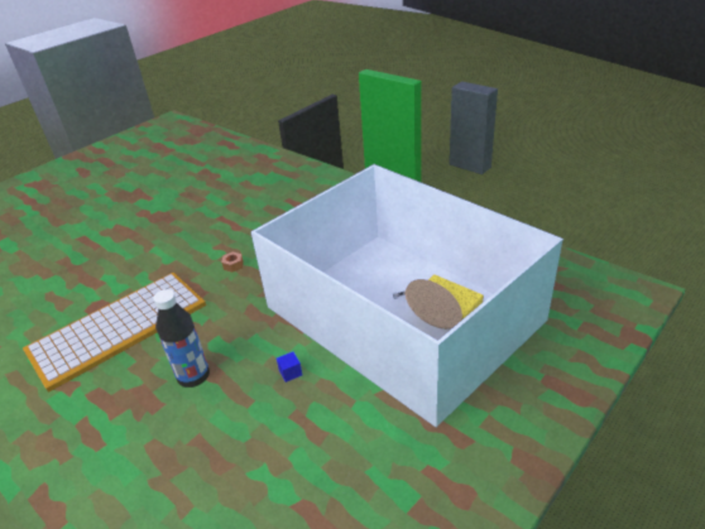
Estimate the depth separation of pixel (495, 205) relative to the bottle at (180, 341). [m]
1.96
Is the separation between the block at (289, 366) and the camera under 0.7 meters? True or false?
False
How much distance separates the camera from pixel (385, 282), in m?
1.08
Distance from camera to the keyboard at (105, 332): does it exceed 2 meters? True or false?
False
